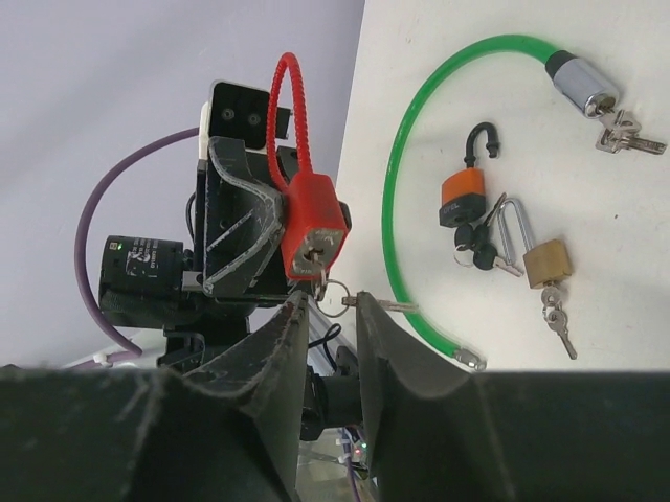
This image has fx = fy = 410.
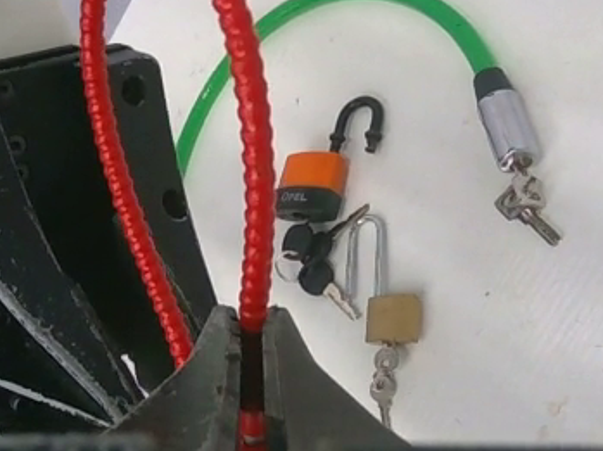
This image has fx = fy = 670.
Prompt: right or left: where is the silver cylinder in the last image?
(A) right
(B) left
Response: A

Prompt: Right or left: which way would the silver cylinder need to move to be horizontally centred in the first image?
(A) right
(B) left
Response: B

